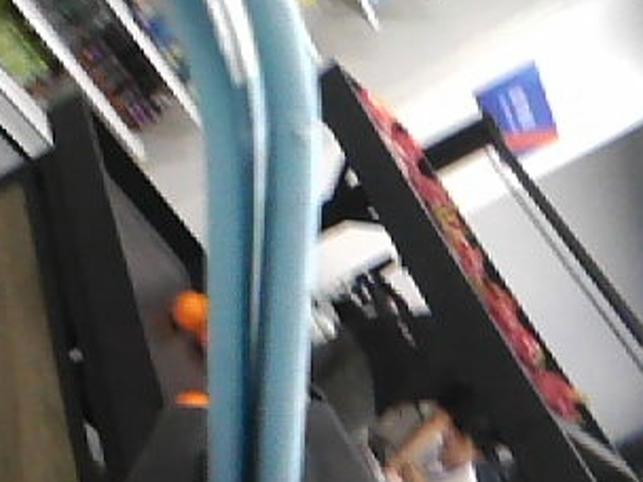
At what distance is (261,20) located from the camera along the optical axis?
0.279 feet

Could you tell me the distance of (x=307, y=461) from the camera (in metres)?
0.099

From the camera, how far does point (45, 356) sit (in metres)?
1.689

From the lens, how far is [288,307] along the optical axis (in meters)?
0.091

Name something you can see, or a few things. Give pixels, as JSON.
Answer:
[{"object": "light blue hoop handle", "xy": [250, 134]}]

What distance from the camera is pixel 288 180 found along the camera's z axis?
0.089 m
